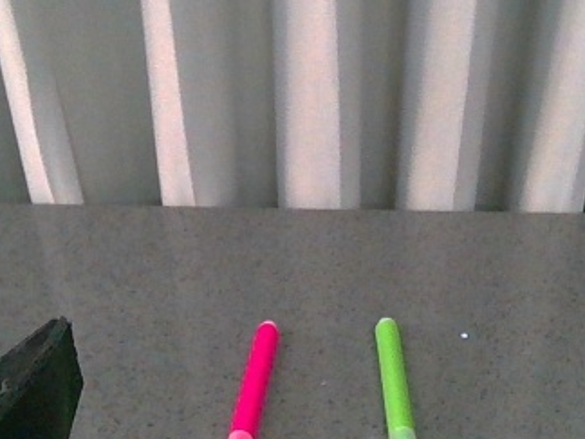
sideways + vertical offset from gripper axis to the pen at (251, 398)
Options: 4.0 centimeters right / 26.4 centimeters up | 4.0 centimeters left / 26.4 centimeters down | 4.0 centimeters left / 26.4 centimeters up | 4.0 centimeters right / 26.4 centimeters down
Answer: 4.0 centimeters left / 26.4 centimeters down
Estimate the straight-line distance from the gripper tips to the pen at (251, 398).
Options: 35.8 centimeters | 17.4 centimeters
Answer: 35.8 centimeters
